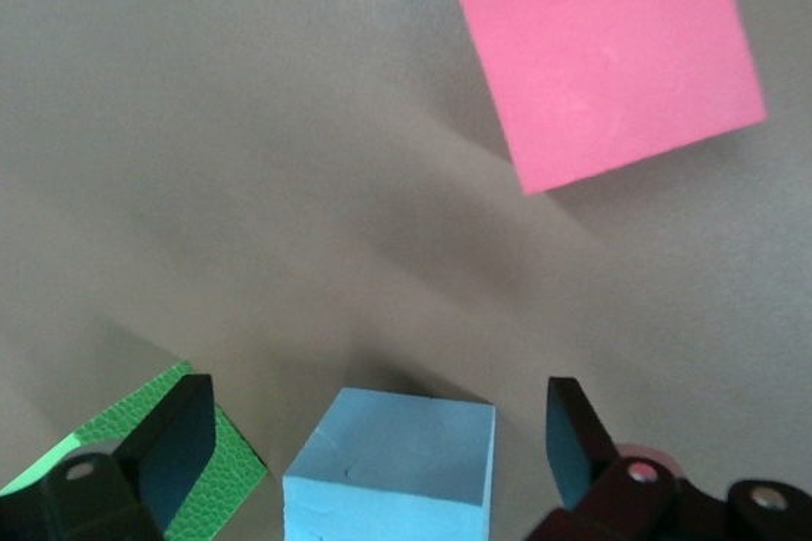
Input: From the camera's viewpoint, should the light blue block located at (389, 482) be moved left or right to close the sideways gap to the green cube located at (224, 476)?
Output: Left
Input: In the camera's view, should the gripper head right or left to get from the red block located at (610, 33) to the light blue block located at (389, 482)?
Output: Left
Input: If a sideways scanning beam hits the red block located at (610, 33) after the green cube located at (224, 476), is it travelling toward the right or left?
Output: Right
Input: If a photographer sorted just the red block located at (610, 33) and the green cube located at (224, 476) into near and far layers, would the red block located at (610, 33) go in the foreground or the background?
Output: The foreground
